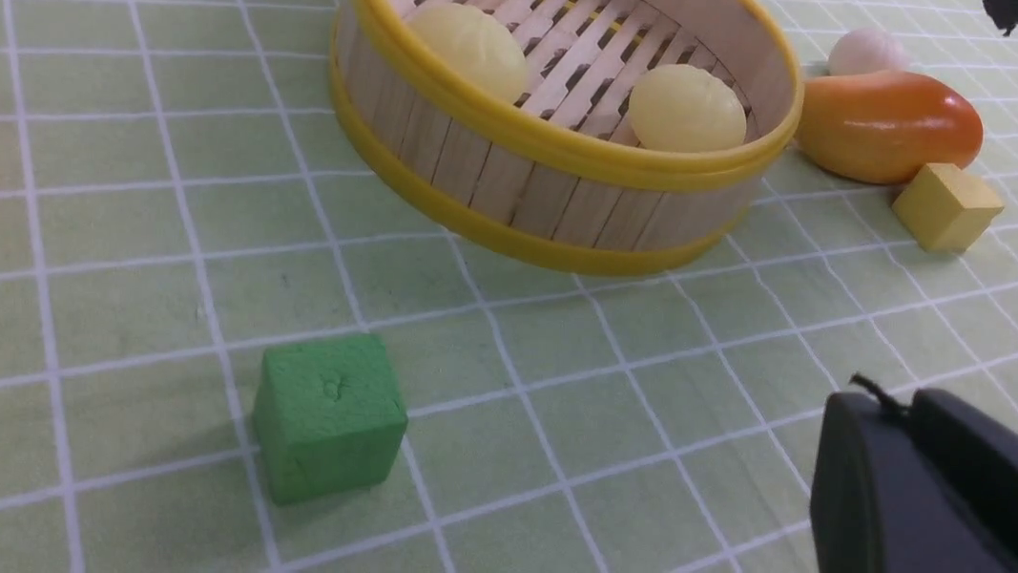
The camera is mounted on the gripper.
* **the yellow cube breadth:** 0.048 meters
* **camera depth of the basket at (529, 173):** 0.331 meters
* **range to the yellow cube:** 0.450 meters
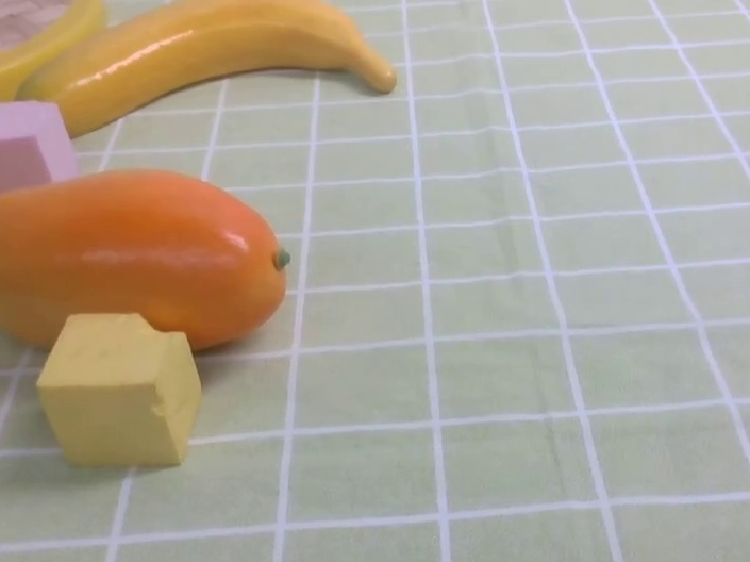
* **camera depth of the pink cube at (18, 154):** 0.412 meters
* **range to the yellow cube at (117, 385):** 0.293 meters
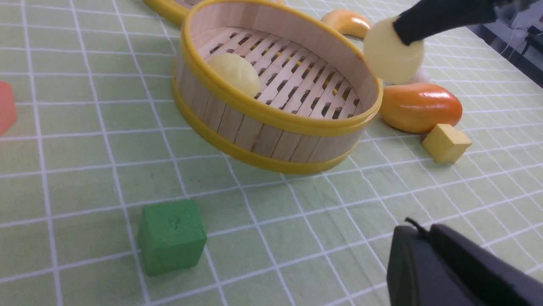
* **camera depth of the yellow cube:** 0.450 meters
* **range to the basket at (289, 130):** 0.328 meters
